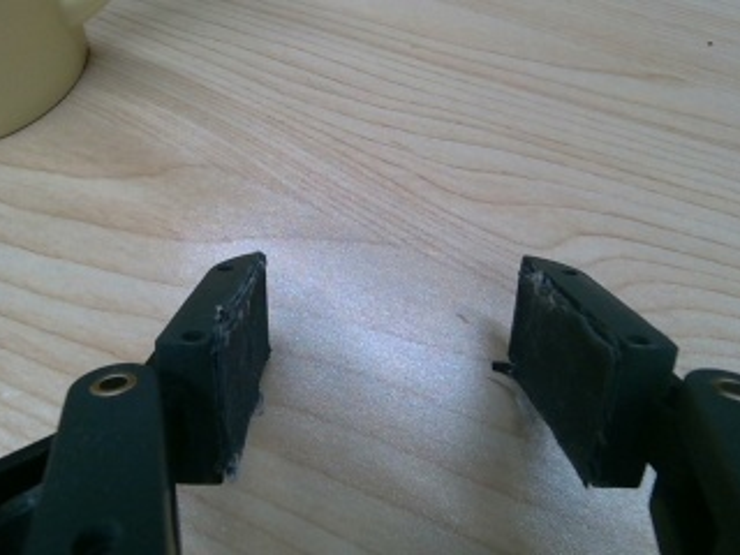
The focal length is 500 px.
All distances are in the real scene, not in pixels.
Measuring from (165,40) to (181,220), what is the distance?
71 millimetres

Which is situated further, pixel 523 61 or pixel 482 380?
pixel 523 61

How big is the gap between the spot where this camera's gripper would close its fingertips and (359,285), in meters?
0.009

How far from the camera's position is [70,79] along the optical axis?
0.141 meters

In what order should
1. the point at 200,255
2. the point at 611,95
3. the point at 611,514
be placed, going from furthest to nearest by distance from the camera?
the point at 611,95 > the point at 200,255 > the point at 611,514

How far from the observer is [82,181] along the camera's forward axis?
128mm

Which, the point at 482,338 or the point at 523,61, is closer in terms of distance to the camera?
the point at 482,338

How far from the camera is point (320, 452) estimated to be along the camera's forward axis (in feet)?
0.323

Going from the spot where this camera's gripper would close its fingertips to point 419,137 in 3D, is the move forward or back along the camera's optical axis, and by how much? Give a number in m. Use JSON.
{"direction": "forward", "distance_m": 0.027}

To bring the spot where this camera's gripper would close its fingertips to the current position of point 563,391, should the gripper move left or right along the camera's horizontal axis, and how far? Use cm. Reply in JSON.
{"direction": "right", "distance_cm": 2.6}

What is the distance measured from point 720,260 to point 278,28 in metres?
0.142

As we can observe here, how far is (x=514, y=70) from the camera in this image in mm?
154

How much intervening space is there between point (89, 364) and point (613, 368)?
100mm

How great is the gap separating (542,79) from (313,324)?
104 mm

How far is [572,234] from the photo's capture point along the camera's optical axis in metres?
0.126

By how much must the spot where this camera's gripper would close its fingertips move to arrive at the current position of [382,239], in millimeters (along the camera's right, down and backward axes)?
(-1, -16, -10)

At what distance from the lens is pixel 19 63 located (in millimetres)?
124

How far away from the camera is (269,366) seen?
10.6 cm

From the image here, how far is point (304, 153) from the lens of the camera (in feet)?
0.443

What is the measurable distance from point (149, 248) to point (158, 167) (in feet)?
0.083

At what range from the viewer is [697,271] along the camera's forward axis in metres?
0.122

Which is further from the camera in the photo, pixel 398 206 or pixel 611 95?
pixel 611 95

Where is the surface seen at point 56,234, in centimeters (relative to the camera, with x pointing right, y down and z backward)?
(-7.7, -1.1, -12.0)

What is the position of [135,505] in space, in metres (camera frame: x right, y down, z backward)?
(-0.022, 0.022, -0.046)

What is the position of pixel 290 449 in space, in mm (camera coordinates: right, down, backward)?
(-16, 34, -98)

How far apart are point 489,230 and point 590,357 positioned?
5.8cm

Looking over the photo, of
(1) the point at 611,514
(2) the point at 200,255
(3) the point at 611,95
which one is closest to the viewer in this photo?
(1) the point at 611,514
